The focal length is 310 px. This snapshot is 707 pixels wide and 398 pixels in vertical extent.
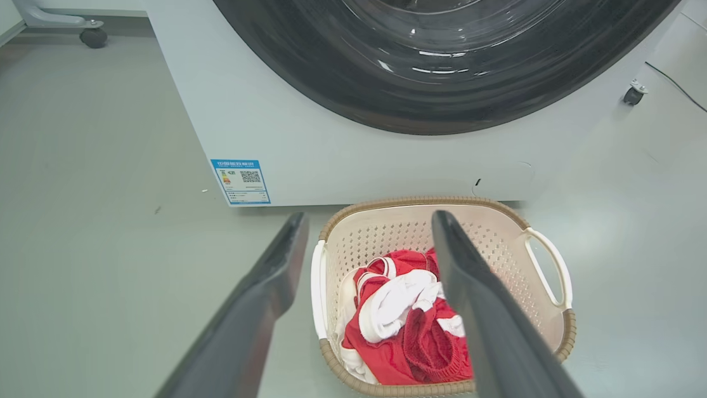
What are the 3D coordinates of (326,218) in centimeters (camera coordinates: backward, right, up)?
(-59.5, -5.0, -3.8)

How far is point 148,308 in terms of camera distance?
48.2cm

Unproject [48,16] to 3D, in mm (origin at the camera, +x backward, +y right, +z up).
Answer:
(-1021, -1026, 616)

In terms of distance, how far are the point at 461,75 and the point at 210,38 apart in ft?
0.94

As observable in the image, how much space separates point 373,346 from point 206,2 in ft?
1.40

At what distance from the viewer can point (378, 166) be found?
50.0cm

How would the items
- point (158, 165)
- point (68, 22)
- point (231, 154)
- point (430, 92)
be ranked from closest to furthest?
point (430, 92), point (231, 154), point (158, 165), point (68, 22)

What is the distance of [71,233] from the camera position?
1.815ft

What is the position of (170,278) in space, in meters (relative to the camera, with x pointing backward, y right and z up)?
(-0.518, -0.307, -0.133)

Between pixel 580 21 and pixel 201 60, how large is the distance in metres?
0.43

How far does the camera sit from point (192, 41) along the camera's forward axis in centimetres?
34.8

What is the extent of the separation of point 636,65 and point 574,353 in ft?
1.41

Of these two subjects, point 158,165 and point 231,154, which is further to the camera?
point 158,165

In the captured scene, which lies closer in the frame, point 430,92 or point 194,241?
point 430,92

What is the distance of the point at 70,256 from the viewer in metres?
0.52

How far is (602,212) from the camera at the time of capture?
26.28 inches

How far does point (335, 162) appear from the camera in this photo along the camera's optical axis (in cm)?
49.0

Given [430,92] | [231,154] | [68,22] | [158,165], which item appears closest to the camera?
[430,92]

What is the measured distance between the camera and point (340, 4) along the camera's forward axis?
1.064ft

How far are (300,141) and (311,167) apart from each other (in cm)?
5.7

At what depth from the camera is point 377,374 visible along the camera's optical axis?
0.37 m

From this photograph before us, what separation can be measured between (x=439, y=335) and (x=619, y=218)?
58.8 centimetres

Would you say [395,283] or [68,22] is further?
[68,22]
